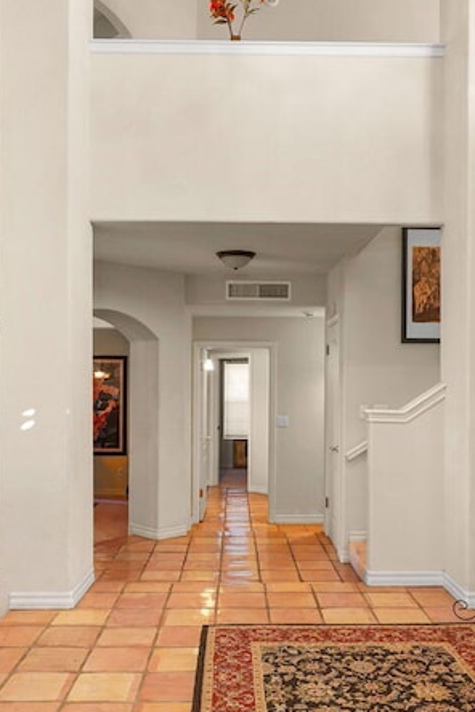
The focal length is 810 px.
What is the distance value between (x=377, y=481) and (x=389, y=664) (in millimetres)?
1641

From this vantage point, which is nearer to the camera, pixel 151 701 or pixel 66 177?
pixel 151 701

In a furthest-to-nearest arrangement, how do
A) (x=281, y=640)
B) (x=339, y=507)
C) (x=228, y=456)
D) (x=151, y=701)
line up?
(x=228, y=456) → (x=339, y=507) → (x=281, y=640) → (x=151, y=701)

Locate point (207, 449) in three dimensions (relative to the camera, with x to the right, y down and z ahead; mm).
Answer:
(-415, 1333, 11472)

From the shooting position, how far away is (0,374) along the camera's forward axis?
494 centimetres

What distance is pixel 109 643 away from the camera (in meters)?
4.19

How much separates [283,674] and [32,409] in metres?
2.23

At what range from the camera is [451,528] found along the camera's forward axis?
201 inches

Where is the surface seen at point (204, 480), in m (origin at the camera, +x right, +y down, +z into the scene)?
(-0.42, 1.61, 10.45)

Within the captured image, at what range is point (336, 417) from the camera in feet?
23.5

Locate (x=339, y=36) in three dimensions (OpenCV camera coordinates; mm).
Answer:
(1045, -3267, 8307)

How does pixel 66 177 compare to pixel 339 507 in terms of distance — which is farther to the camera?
pixel 339 507

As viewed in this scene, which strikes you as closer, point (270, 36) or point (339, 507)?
point (339, 507)

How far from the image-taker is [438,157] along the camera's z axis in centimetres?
526

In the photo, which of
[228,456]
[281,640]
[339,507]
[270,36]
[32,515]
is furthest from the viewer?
[228,456]

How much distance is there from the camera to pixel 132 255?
6935mm

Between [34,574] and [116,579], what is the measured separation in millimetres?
880

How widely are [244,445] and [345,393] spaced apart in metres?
8.45

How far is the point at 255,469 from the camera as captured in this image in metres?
11.2

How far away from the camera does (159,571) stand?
5951mm

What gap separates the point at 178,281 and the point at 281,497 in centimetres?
256

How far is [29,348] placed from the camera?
494 cm

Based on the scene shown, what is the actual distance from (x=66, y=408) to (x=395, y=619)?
7.51 feet
